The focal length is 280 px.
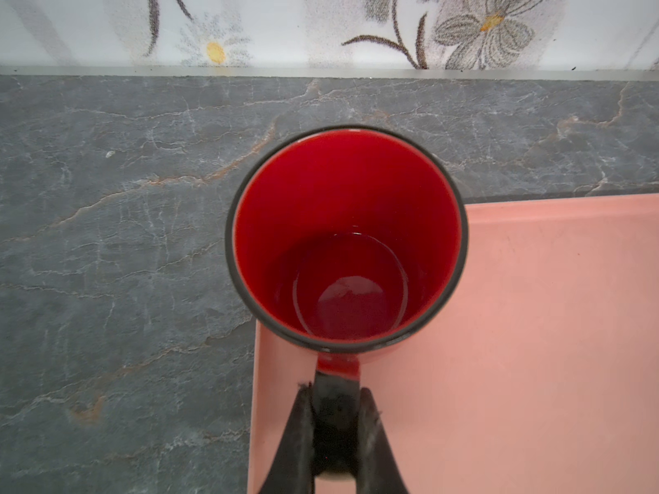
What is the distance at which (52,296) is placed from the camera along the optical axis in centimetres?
18.7

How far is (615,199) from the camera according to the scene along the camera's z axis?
195mm

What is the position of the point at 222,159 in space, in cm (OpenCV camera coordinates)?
(-8.9, -6.9, 23.1)

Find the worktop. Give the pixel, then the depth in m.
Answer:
(80,257), 0.198 m

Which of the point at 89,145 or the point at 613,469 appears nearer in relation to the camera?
the point at 613,469

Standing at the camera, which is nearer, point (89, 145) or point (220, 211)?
point (220, 211)

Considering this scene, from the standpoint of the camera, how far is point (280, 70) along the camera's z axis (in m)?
0.299

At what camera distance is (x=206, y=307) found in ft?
0.595

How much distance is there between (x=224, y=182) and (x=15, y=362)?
0.162 m

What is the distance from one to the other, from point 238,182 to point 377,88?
6.28 inches

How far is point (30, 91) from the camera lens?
269 mm

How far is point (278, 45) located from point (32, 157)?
24.1 cm

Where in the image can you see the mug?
[346, 240]

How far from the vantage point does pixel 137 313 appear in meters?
0.181

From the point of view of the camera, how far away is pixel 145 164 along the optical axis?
9.09 inches

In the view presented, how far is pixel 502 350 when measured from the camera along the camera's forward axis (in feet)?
0.538

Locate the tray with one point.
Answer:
(573, 342)

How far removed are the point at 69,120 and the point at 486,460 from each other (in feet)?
1.299

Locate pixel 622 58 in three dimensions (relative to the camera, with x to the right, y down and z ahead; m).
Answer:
(0.324, -0.196, 0.294)
